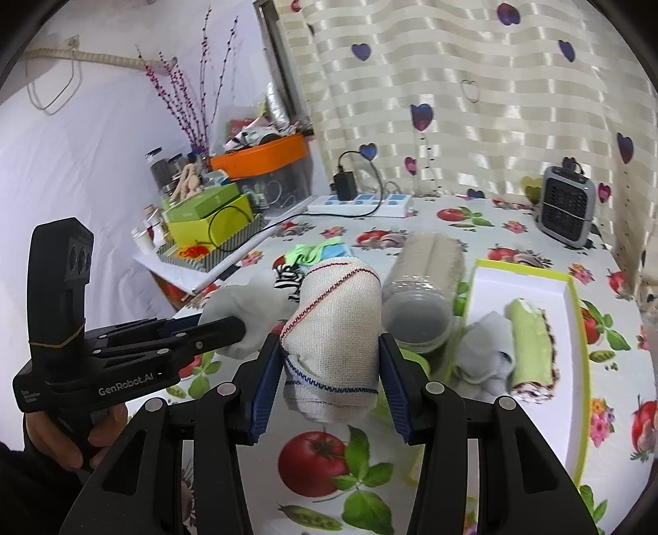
How much distance separates the camera from pixel (x=243, y=452)?
The z-distance from the camera to pixel (x=243, y=452) is 19.8 cm.
I want to know how far pixel (x=226, y=169) is from the camera.
Measured from the camera, pixel (x=226, y=169) is 65.9 cm away.
I'd like the distance from the camera to pixel (x=377, y=180).
Measured from the camera, pixel (x=377, y=180) is 63.8 cm away.
I want the one farther from the camera, pixel (x=130, y=247) or pixel (x=196, y=243).
In this photo, of pixel (x=130, y=247) and pixel (x=196, y=243), the more distant one is pixel (x=130, y=247).
